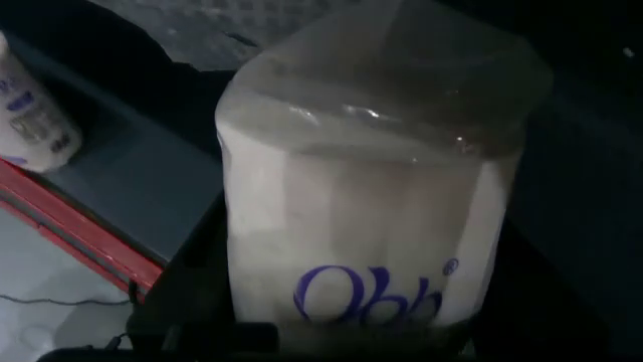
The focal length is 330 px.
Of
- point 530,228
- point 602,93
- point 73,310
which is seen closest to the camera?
point 602,93

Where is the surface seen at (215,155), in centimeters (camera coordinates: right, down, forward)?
(-13.4, -3.7, 43.7)

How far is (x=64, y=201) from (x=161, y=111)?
0.520 ft

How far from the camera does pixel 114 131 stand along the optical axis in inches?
17.16

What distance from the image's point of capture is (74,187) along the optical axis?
394 millimetres

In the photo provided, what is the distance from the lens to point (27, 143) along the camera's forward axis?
357 mm

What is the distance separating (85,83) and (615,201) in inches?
26.66

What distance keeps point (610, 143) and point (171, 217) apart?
0.48m

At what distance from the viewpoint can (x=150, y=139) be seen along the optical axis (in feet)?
1.44

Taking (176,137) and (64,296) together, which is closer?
(176,137)

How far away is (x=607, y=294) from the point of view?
0.42m

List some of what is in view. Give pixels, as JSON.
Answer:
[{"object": "pack", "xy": [372, 221]}]

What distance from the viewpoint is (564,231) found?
1.373ft

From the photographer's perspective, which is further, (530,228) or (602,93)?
(530,228)

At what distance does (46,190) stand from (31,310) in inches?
38.60

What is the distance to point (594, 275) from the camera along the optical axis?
1.384 feet

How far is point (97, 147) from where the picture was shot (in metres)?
0.42

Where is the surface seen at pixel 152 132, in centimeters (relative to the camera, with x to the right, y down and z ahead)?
(-22.0, -6.8, 44.2)
